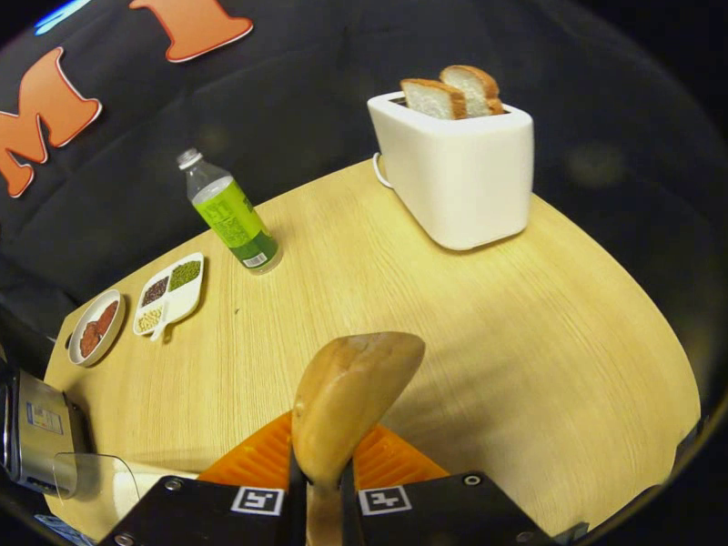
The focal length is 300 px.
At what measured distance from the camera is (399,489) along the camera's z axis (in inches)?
2.60

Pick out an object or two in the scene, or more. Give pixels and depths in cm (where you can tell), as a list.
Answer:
- white toaster (457,171): 22.7 cm
- clear container (98,481)
- cooker (38,419)
- wooden table (534,358): 20.8 cm
- green bottle (229,213): 30.5 cm
- wooden spoon (352,390)

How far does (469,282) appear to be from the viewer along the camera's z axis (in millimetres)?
283

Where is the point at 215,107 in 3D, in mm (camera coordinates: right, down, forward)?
(-245, -338, 387)

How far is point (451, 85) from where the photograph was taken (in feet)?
0.776

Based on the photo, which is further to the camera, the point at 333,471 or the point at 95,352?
the point at 95,352

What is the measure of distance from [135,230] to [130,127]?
0.881 feet

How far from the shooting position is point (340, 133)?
1.642 ft

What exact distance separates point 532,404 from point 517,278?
141 mm

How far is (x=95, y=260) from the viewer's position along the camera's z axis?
49.7 cm

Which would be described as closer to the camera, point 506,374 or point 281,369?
point 506,374

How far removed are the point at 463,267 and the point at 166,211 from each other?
567 mm

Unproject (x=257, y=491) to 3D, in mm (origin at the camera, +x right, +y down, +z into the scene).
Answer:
(-28, 75, 59)

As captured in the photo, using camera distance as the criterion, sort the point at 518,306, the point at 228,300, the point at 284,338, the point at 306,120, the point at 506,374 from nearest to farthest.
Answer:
the point at 506,374 → the point at 518,306 → the point at 284,338 → the point at 228,300 → the point at 306,120

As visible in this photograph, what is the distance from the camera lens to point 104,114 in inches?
11.37

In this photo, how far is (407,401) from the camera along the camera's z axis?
214 millimetres

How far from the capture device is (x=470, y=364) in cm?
22.4

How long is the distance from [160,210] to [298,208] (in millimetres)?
311
